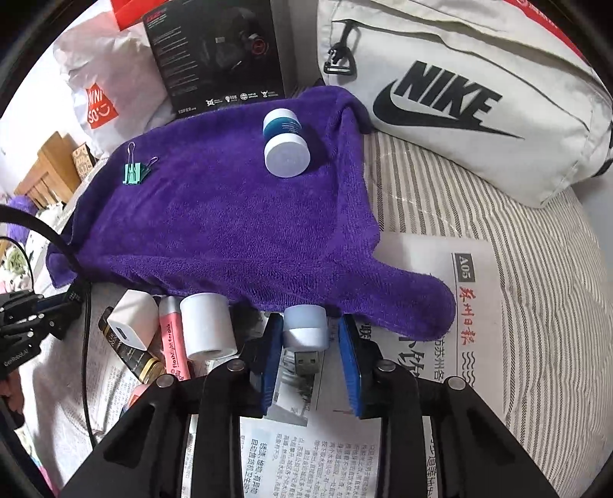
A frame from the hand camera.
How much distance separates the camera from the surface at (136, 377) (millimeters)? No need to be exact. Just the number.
108
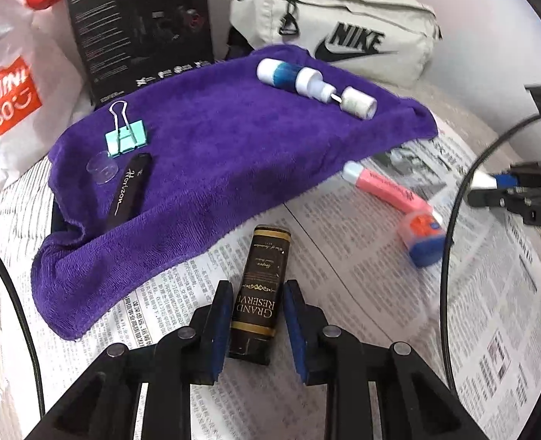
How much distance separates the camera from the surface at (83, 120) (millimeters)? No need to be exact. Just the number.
190
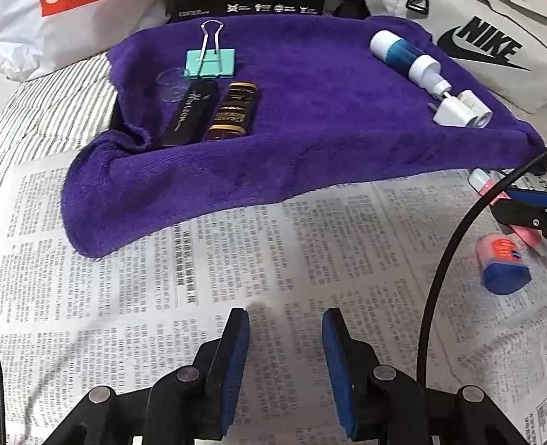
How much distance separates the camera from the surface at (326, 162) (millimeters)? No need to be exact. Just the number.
160
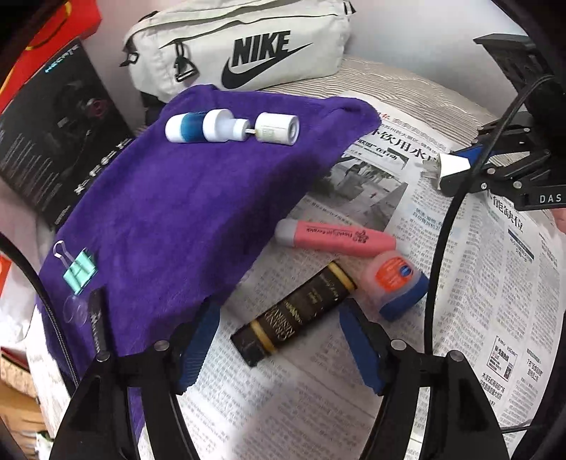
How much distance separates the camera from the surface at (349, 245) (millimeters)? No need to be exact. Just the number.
127
